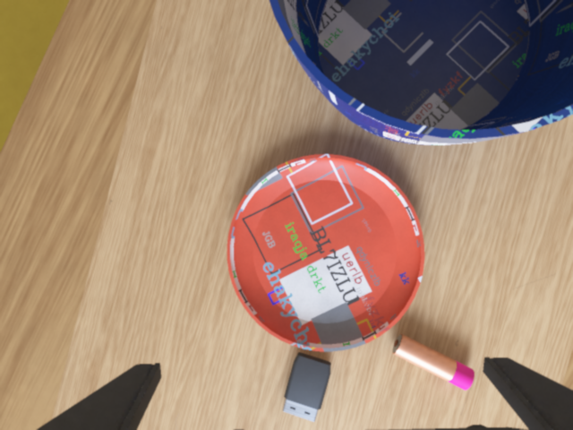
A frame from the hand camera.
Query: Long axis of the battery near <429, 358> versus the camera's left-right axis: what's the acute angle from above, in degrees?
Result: 25°
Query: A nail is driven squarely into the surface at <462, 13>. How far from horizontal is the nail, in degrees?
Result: 90°
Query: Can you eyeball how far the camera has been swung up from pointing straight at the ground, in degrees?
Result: 7°
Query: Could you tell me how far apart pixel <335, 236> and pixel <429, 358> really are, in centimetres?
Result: 9.8 cm
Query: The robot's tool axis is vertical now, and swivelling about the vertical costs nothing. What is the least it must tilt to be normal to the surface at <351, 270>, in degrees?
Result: 0°
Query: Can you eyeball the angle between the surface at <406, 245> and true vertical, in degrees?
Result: 61°
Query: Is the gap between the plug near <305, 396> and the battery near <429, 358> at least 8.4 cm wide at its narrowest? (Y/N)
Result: N
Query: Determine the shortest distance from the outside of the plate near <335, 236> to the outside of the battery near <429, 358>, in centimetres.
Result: 1.0 cm
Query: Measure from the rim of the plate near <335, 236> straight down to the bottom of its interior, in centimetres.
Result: 1.0 cm
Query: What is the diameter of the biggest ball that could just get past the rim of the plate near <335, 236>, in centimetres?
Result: 12.6 cm
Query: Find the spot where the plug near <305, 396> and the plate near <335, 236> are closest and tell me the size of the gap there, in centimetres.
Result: 0.9 cm
